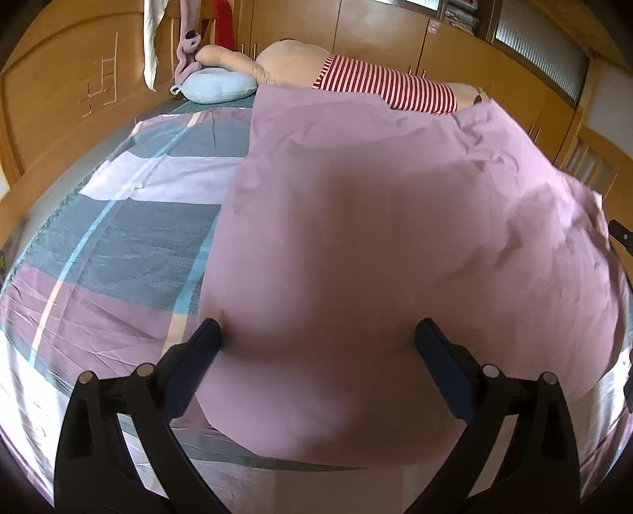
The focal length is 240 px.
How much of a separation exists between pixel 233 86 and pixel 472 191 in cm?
71.7

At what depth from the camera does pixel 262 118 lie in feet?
0.592

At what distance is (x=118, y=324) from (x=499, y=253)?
313mm

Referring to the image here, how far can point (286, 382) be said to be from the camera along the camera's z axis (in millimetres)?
102

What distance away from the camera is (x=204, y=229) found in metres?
0.257

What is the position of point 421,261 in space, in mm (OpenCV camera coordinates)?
(57, 5, 124)

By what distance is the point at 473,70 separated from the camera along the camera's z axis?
71.2 centimetres

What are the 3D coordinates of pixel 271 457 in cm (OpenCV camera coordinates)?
(-2.4, 11.1, 9.5)

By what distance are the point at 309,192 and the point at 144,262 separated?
0.204m

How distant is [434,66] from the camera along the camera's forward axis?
0.757m

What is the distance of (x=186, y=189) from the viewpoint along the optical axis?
30.3 centimetres

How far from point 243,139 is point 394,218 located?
15.57 inches

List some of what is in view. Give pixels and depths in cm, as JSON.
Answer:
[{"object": "blue cushion", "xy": [216, 85], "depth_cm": 54.5}, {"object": "plaid sheet", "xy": [119, 222], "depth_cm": 24.6}, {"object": "large pink garment", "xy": [396, 237], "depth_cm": 12.9}]

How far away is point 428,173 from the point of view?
146 millimetres

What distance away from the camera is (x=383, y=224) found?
0.132 m

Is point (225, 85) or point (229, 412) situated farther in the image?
point (225, 85)

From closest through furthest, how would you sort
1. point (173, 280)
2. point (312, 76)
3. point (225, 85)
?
point (173, 280)
point (225, 85)
point (312, 76)
